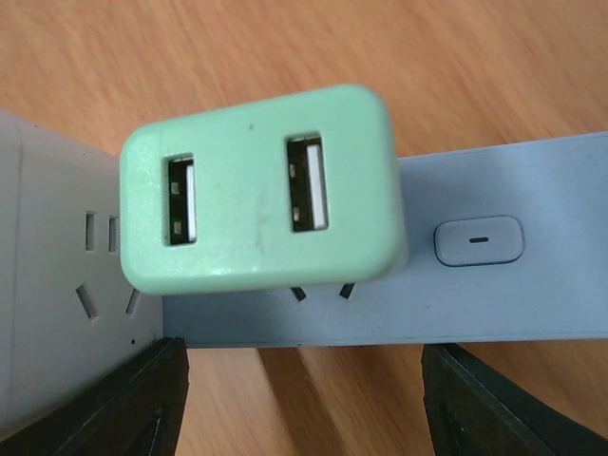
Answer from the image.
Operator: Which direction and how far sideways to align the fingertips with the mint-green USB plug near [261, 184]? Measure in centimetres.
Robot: 0.6 centimeters to the left, roughly.
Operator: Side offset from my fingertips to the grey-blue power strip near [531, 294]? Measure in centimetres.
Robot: It's 4.7 centimeters to the right.
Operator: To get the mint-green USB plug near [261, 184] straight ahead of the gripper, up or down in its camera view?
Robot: Up, in the camera frame.
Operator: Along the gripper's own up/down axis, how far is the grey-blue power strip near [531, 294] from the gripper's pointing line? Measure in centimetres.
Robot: Approximately 2.5 centimeters up.
